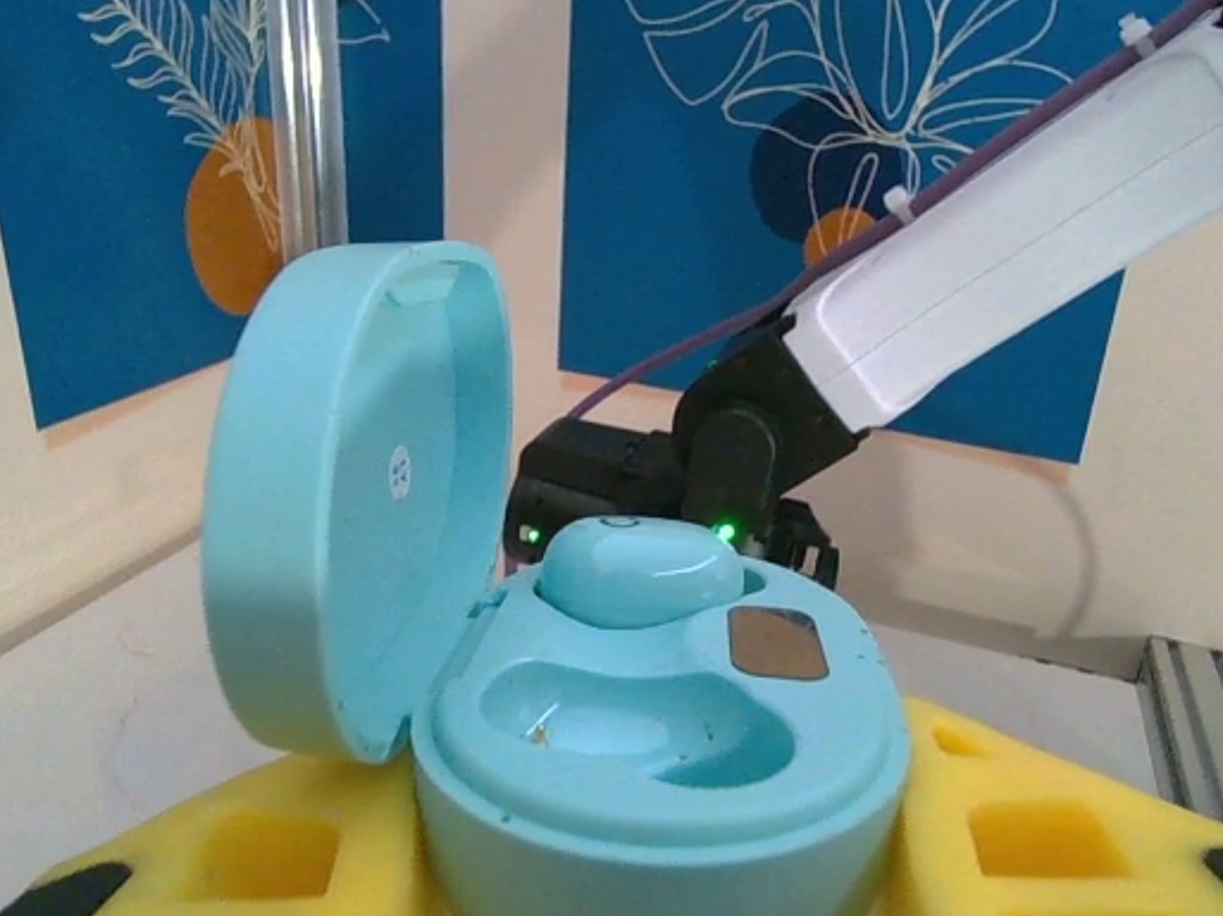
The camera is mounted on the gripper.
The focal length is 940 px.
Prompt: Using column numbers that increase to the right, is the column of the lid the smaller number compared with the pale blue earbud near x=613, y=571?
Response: yes

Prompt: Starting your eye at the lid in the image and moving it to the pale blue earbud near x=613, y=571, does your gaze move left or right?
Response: right

